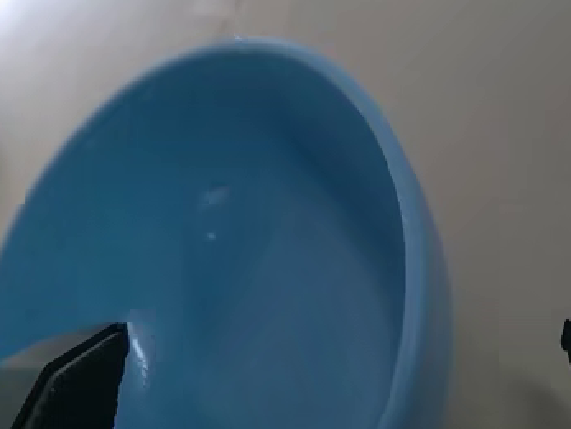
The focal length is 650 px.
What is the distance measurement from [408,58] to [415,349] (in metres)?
0.11

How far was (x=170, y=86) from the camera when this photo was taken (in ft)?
0.56

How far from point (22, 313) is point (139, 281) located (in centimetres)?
3.2

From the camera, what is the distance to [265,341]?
166mm

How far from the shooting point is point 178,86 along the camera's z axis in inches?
6.75

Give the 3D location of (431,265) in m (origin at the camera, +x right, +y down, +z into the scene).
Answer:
(0.024, 0.008, 0.106)

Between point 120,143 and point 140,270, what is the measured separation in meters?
0.04

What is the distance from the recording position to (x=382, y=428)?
90 mm

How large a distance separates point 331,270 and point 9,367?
9.4 cm

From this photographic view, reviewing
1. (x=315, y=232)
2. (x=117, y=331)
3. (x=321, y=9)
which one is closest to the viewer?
(x=117, y=331)

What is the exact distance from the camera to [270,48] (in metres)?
0.15

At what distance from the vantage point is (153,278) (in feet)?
0.61

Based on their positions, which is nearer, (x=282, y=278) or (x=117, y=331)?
(x=117, y=331)

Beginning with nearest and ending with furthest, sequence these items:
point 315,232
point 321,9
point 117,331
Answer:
point 117,331 → point 315,232 → point 321,9

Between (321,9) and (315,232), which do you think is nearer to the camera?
(315,232)

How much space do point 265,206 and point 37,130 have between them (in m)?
0.20

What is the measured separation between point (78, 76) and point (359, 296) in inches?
8.94

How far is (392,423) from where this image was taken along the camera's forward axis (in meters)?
0.09

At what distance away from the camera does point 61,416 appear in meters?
0.07

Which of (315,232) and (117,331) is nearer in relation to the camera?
(117,331)

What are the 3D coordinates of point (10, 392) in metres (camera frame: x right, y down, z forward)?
(-0.031, 0.020, 0.072)

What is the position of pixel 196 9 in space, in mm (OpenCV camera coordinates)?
(-36, -83, 276)

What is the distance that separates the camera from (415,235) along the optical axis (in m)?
0.10
